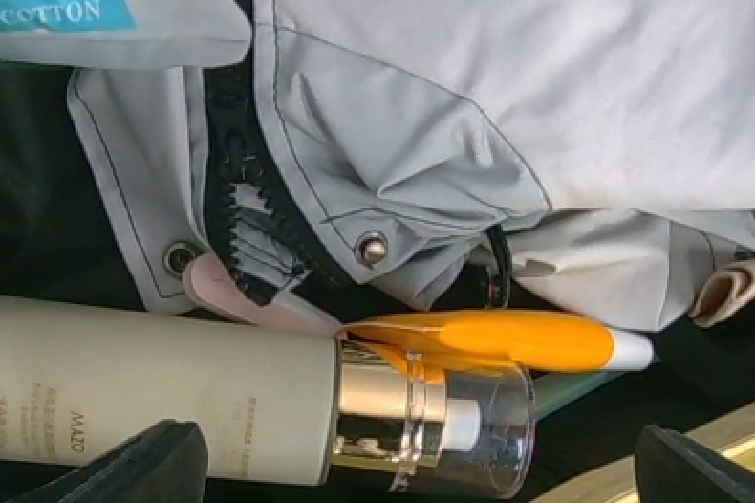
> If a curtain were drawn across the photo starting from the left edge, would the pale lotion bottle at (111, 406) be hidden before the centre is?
Yes
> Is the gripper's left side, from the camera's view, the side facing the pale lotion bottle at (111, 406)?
Yes
